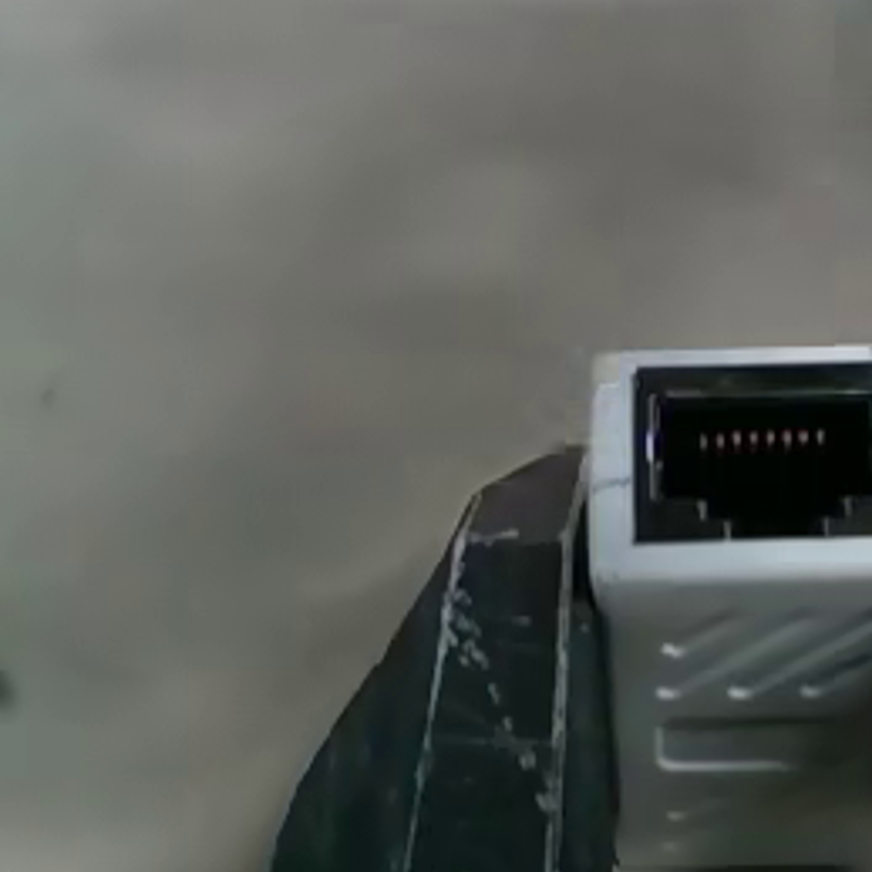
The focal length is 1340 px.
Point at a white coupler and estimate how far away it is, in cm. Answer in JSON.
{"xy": [762, 570], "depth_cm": 7.4}
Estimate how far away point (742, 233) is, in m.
0.131
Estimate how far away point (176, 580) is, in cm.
10.4
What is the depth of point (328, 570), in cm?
10.4
